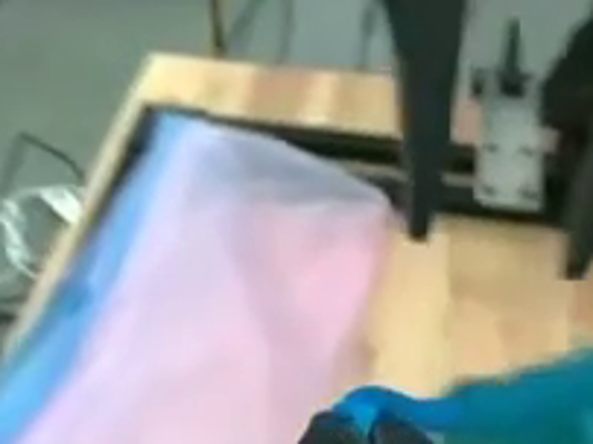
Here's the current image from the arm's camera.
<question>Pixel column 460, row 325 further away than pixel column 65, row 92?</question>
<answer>Nope</answer>
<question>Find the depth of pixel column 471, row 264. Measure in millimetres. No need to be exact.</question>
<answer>~749 mm</answer>
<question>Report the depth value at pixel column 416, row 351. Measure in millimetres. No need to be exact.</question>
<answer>~682 mm</answer>
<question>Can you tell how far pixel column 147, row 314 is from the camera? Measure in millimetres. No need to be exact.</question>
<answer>~656 mm</answer>
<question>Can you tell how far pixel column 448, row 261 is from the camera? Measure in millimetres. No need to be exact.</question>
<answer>~749 mm</answer>
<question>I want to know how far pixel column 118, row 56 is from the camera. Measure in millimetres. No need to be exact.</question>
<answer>~2383 mm</answer>
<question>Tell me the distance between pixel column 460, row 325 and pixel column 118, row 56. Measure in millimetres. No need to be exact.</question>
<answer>~1837 mm</answer>
